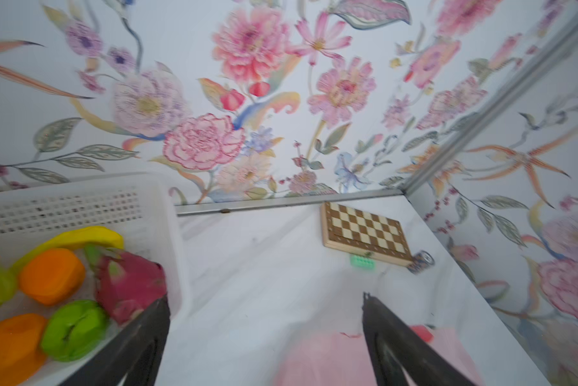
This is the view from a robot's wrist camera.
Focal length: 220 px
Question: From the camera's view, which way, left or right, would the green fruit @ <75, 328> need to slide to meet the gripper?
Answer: right

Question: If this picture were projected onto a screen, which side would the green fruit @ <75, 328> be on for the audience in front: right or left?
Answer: left

